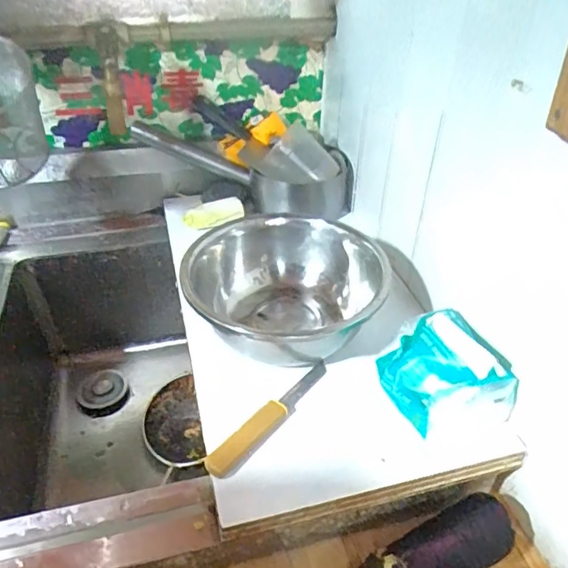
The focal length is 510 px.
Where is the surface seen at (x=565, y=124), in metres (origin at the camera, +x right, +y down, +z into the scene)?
(0.199, -0.113, 0.362)

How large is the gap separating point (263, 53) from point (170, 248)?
0.35 meters

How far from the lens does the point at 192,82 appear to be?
81.1 centimetres

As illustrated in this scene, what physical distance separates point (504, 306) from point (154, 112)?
62.9 centimetres

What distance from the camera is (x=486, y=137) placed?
0.56 metres

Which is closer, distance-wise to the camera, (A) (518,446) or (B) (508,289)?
(A) (518,446)

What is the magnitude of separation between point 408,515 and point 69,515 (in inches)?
12.95

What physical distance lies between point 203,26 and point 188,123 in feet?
0.49

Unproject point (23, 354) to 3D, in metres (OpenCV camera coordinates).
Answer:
(-0.432, 0.118, 0.850)

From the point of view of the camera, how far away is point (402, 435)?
19.97 inches

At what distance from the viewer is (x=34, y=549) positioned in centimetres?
45.2

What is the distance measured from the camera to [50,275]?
33.10 inches

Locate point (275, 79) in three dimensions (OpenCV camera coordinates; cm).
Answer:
(-1.5, -33.6, 84.1)

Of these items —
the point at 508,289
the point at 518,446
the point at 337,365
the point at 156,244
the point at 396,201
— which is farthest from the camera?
the point at 156,244

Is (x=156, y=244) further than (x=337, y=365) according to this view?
Yes

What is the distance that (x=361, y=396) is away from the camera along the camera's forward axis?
1.792 ft

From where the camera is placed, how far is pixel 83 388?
0.89 metres

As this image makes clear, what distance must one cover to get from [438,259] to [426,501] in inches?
11.97

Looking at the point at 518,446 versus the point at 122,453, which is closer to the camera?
the point at 518,446

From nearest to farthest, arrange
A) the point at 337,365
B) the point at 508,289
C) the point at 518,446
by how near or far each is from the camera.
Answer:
1. the point at 518,446
2. the point at 337,365
3. the point at 508,289

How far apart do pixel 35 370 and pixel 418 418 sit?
2.139ft

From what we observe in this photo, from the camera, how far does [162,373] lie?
927 mm

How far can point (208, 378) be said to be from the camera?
637 millimetres
